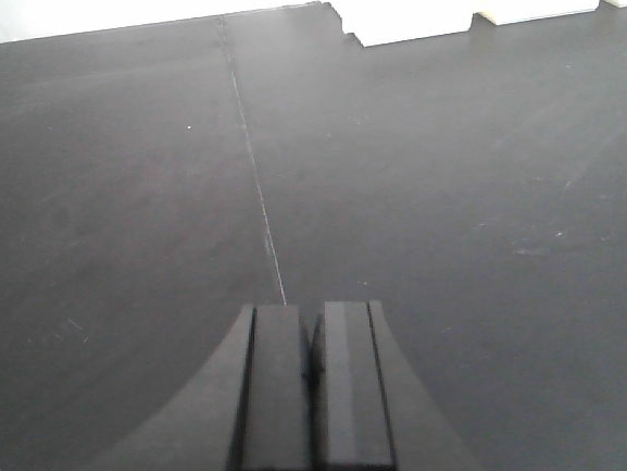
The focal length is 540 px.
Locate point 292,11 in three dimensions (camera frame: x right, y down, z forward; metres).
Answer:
(-0.028, -0.308, 0.722)

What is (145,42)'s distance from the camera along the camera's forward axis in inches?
26.31

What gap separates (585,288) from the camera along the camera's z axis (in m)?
0.300

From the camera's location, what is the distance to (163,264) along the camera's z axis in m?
0.342

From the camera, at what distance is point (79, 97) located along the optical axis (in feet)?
1.827

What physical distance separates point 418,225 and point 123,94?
0.365 meters

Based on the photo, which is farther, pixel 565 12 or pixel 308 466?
pixel 565 12

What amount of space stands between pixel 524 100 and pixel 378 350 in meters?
0.437

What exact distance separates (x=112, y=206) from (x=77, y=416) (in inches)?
6.95

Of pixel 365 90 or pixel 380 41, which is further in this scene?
pixel 380 41

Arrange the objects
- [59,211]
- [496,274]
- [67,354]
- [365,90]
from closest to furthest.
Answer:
[67,354] → [496,274] → [59,211] → [365,90]

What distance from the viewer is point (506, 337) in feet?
0.916

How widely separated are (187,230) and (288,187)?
81mm

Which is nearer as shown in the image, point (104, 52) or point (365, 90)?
point (365, 90)

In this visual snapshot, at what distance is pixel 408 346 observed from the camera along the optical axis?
0.279 metres

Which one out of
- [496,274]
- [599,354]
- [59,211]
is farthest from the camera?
[59,211]

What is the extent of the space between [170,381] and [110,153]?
25.6 cm

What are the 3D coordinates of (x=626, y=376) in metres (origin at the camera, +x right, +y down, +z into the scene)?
(0.146, 0.066, 0.257)

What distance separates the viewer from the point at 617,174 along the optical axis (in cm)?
37.7

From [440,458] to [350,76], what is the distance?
50.7 cm

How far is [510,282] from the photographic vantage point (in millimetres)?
307

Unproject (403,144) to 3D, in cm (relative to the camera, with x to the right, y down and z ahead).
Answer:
(7.3, -7.4, 43.2)

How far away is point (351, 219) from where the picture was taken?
36.3 cm
